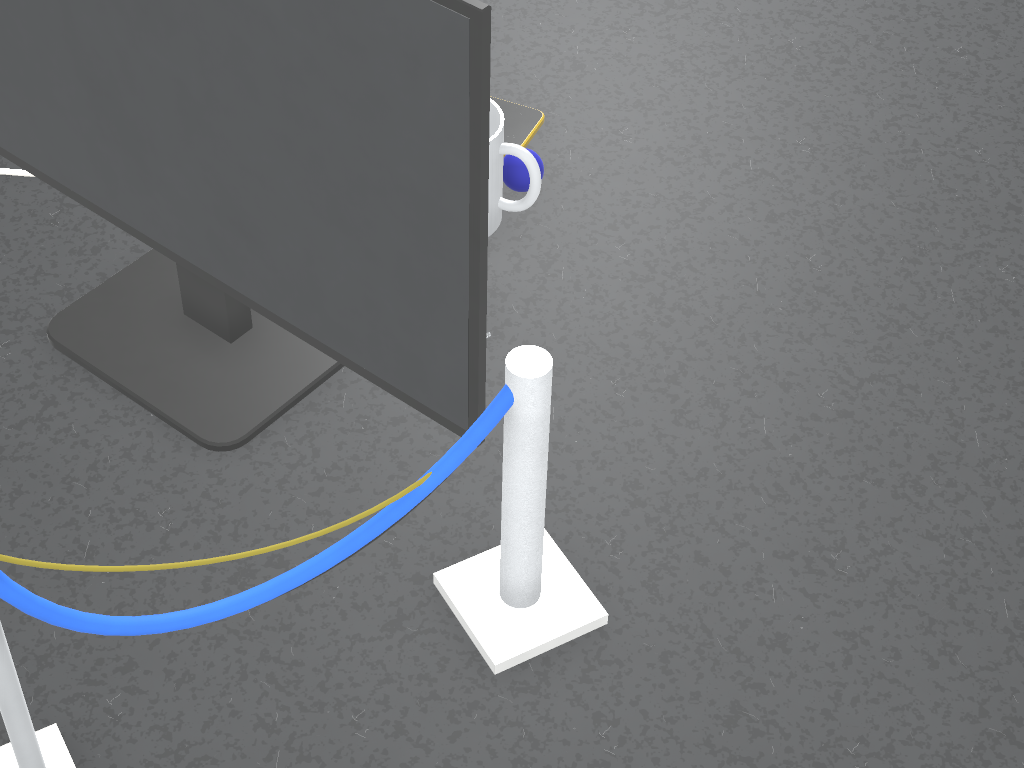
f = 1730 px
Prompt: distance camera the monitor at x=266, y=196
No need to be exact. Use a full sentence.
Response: In camera coordinates, the monitor at x=266, y=196 has a depth of 4 ft.

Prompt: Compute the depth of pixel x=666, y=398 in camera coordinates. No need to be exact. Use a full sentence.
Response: The depth of pixel x=666, y=398 is 5 ft.

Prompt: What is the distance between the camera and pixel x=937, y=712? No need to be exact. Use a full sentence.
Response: Seen from the camera, pixel x=937, y=712 lies at a depth of 4 ft.

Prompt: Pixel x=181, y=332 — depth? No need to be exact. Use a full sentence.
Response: In camera coordinates, pixel x=181, y=332 has a depth of 5 ft.

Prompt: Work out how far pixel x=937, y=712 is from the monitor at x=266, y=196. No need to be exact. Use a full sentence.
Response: The distance of pixel x=937, y=712 from the monitor at x=266, y=196 is about 2 ft.

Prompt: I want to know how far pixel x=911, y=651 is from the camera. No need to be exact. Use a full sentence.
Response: The range from the camera to pixel x=911, y=651 is 4 ft.

